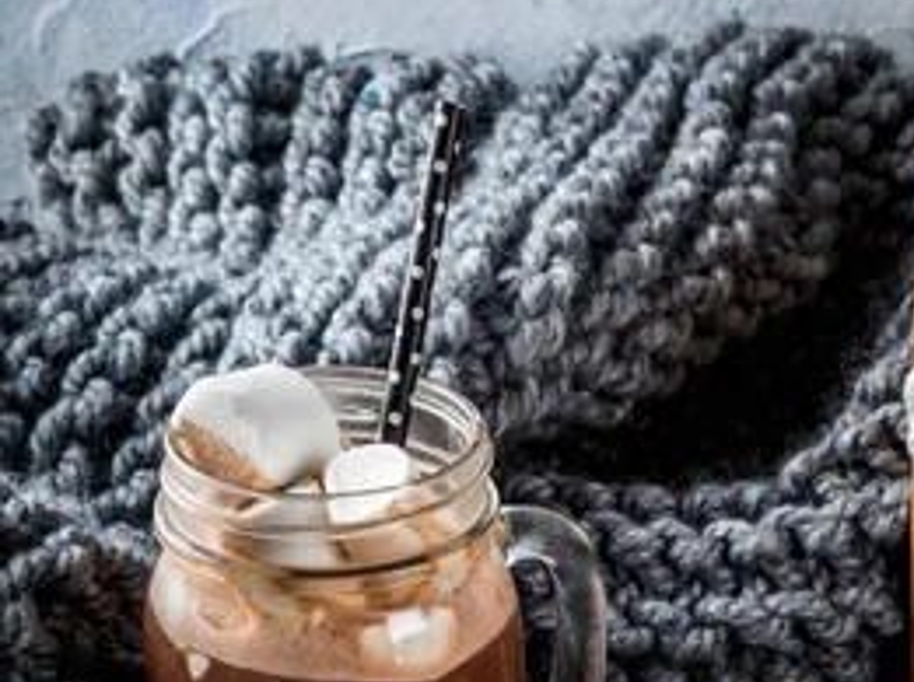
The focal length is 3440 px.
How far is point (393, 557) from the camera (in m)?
0.647
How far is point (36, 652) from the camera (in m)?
0.701
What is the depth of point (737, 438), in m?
0.852
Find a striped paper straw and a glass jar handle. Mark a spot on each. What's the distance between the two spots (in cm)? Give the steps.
Striped paper straw: at (421, 274), depth: about 67.3 cm
Glass jar handle: at (569, 645), depth: about 71.6 cm
Gap in the image plane: about 7.9 cm
Depth gap = 71.6 - 67.3 = 4.3 cm
Straight-line distance = sqrt(gap in the image plane^2 + depth gap^2) = sqrt(7.9^2 + 4.3^2) = 9.0 cm
